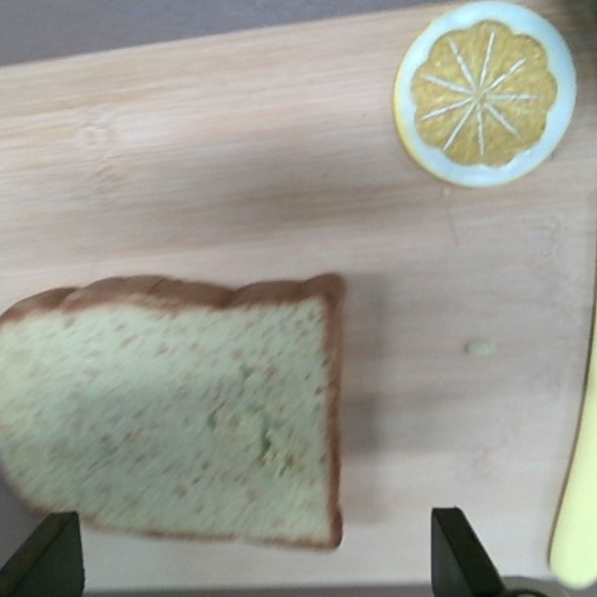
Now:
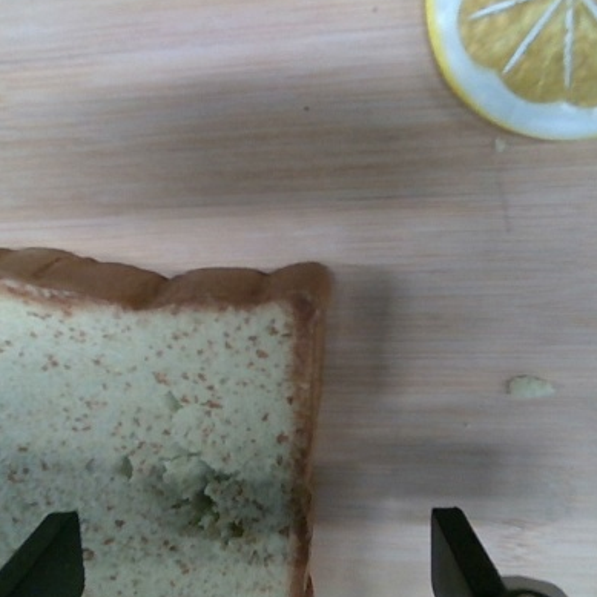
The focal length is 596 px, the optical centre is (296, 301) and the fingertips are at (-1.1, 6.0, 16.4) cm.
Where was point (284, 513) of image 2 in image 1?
[322, 446]
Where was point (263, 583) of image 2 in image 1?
[309, 502]
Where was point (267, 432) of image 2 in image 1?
[309, 387]
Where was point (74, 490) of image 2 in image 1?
[174, 442]
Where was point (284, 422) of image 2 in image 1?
[320, 380]
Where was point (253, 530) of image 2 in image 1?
[301, 461]
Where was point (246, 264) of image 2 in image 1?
[287, 277]
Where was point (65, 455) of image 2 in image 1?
[168, 416]
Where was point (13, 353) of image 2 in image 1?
[135, 346]
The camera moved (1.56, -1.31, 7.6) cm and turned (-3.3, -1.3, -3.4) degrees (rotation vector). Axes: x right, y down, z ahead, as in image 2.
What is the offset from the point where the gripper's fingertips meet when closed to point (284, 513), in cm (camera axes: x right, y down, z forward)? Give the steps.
Match in image 1: (322, 446)
Lens distortion: small
Corrected for the turn = (322, 446) rotated by (3.3, 1.3, 3.4) degrees = (328, 412)
Disparity in y = 412 - 513 = -101 px
Pixels from centre = 412 - 301 = 111 px
Depth = (focal length × move down - pixels from centre × move ahead) / disparity = (596 × (-1.31) - 111 × 7.6) / (-101) = (-780.76 - 843.6) / (-101) = -1624.36 / (-101) = 16.1 cm
Right of the camera = (x - centre x) × depth / focal length = (284 - 296) × 16.1 / 596 = -0.3 cm
Down from the camera = (y - centre y) × depth / focal length = (513 - 301) × 16.1 / 596 = 5.7 cm
Offset = (right, down, depth) - fingertips = (-0.3, 5.7, 16.1) - (-1.1, 6.0, 16.4) = (0.8, -0.3, -0.3) cm
Would the fingertips close on that exact spot? yes
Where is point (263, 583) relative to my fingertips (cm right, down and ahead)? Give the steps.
Match in image 1: (309, 502)
Lens distortion: small
Corrected for the turn = (309, 502) rotated by (3.3, 1.3, 3.4) degrees = (311, 465)
Disparity in y = 465 - 583 = -118 px
Pixels from centre = 465 - 301 = 164 px
Depth = (focal length × move down - pixels from centre × move ahead) / disparity = (596 × (-1.31) - 164 × 7.6) / (-118) = (-780.76 - 1246.4) / (-118) = -2027.16 / (-118) = 17.2 cm
Right of the camera = (x - centre x) × depth / focal length = (263 - 296) × 17.2 / 596 = -1.0 cm
Down from the camera = (y - centre y) × depth / focal length = (583 - 301) × 17.2 / 596 = 8.1 cm
Offset = (right, down, depth) - fingertips = (-1.0, 8.1, 17.2) - (-1.1, 6.0, 16.4) = (0.1, 2.1, 0.8) cm
Would the fingertips close on that exact spot? no
